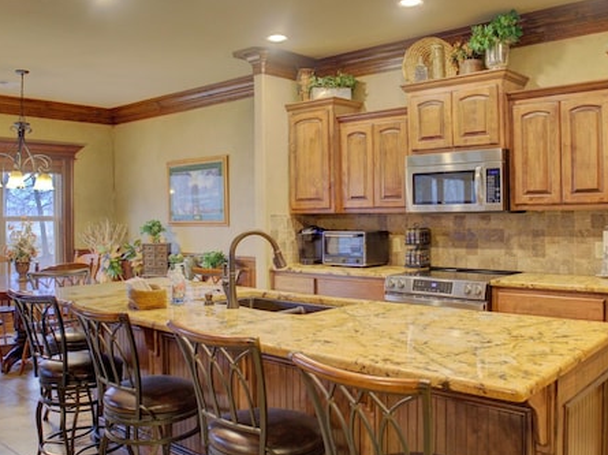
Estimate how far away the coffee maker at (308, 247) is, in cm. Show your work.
Endpoints: (310, 226), (310, 264)
True size ≈ 34.5 cm
Apparent size = 264 − 226 = 38 px
Focal length ≈ 590 px
Distance from the camera = focal length × true size / apparent size = 590 × 34.5 / 38 = 535.7 cm
